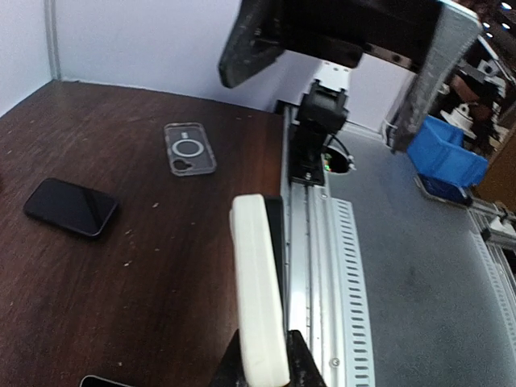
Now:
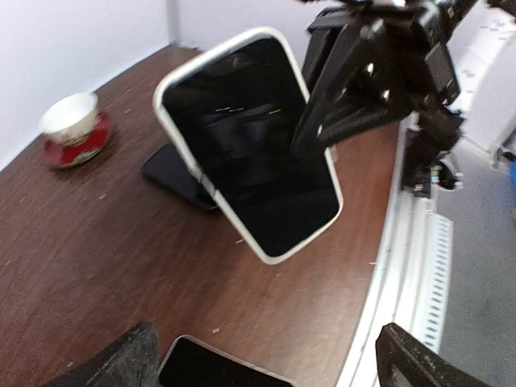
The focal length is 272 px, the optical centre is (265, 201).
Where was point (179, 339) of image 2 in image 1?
[85, 381]
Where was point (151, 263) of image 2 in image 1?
[43, 304]
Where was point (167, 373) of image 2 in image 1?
out of view
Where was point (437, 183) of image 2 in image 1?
[328, 170]
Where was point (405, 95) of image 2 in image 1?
moved
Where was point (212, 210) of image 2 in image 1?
[97, 235]
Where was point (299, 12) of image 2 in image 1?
[172, 29]
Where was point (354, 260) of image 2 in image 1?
hidden
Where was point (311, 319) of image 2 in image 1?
[219, 331]
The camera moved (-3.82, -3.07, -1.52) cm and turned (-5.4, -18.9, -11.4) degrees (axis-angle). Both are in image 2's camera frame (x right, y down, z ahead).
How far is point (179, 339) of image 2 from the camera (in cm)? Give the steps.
In image 1: (85, 381)
Lens distortion: too large to triangulate
Depth ≈ 27.1 cm
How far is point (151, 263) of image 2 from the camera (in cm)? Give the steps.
In image 1: (43, 304)
Lens distortion: too large to triangulate
Depth ≈ 32.6 cm
